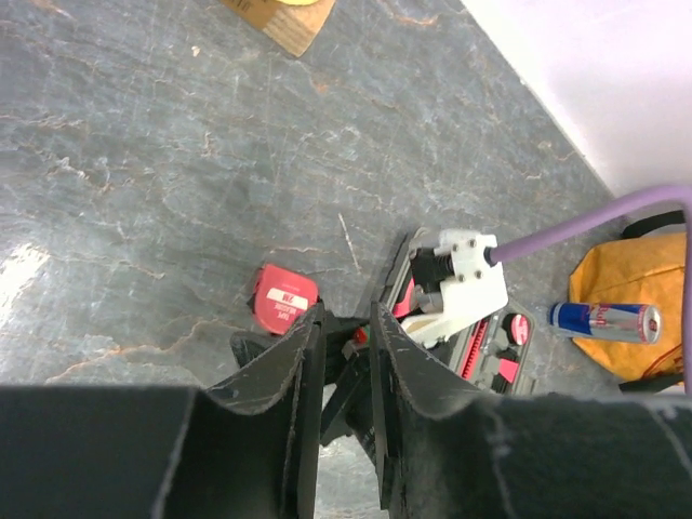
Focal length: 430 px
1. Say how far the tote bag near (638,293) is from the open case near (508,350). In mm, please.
~234 millimetres
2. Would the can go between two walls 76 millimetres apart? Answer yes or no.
yes
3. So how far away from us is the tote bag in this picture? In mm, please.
~625 millimetres
